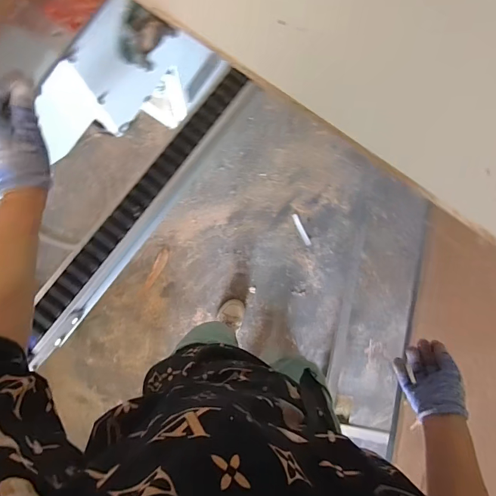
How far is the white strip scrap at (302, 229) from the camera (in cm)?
125.7
